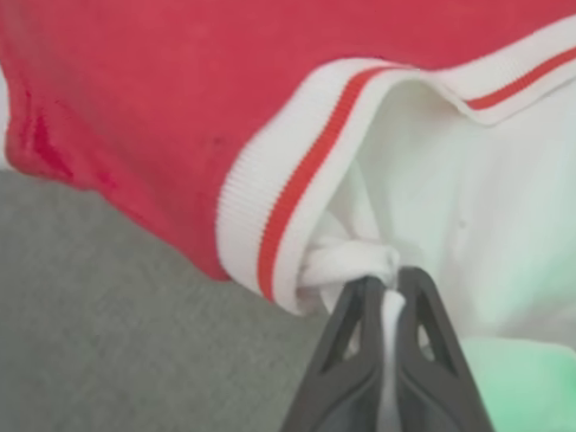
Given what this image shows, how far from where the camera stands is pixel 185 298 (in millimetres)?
183

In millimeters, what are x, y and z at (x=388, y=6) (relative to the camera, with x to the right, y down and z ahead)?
(28, -59, 159)

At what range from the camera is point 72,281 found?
0.194m

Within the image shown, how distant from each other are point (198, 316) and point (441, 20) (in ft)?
0.362

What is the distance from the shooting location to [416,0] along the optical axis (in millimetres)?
158

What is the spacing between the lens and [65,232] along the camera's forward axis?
0.197 meters

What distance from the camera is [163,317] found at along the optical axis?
0.184 metres

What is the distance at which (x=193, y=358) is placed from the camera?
0.590 feet

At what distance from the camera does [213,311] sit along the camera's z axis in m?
0.180

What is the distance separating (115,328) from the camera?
0.188 metres

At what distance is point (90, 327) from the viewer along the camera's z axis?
7.50 inches

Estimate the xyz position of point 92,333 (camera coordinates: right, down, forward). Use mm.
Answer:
(-58, 35, 190)

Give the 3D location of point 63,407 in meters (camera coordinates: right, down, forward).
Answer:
(-0.067, 0.057, 0.191)
